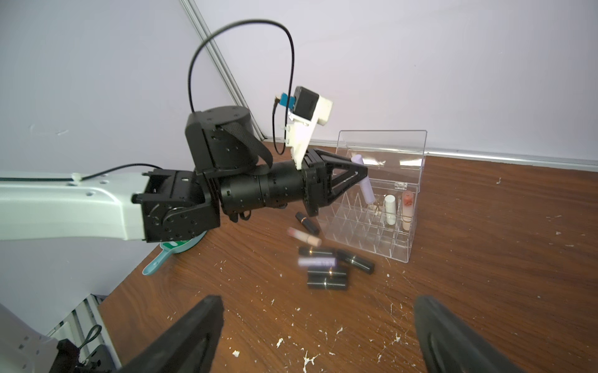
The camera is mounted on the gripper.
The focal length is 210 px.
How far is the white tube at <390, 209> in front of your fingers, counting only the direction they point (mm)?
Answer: Approximately 287 mm
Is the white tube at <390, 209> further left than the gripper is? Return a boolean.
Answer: False
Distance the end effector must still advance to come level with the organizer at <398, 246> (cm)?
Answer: Approximately 25.4 cm
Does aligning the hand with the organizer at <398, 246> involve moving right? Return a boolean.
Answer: True
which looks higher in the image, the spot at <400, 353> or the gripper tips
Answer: The gripper tips
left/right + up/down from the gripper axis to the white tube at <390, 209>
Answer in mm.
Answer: Right 156 mm / down 132 mm
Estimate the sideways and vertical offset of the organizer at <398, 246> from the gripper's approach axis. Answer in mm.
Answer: Right 170 mm / down 189 mm
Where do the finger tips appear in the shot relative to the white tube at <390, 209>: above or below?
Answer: Below
